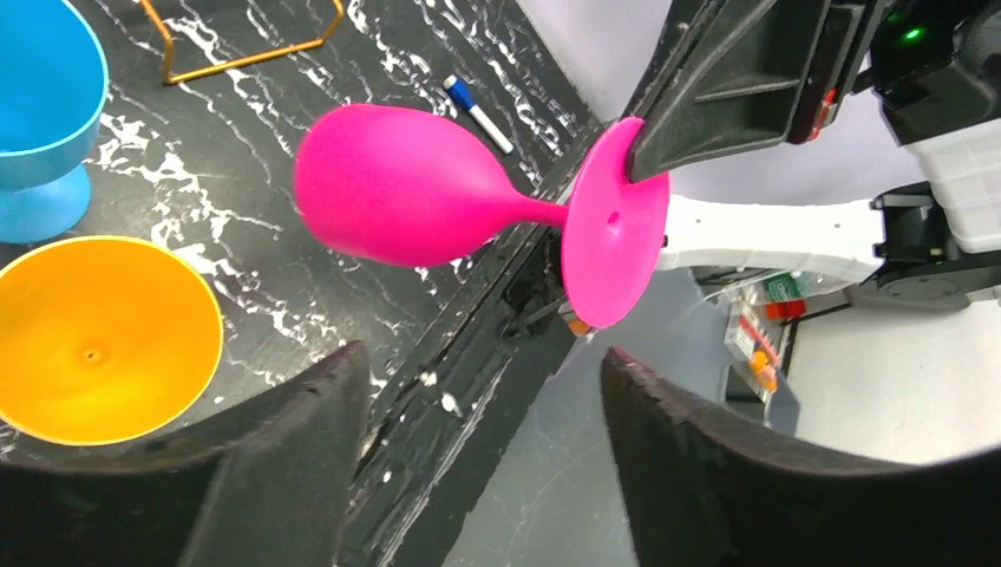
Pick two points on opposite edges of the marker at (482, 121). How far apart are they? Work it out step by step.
Actual size ≈ 10.7 cm
Opposite edges: (447, 77), (507, 153)
Apparent size = sqrt((507 - 447)^2 + (153 - 77)^2) = 97 px
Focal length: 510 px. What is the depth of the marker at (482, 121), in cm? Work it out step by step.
Distance = focal length * actual size / apparent size = 510 * 10.7 / 97 = 56.3 cm
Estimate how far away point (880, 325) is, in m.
2.61
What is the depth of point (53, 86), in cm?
25.2
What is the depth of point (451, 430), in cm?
49.4
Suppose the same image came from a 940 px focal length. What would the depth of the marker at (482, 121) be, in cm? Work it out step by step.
Distance = focal length * actual size / apparent size = 940 * 10.7 / 97 = 103.7 cm
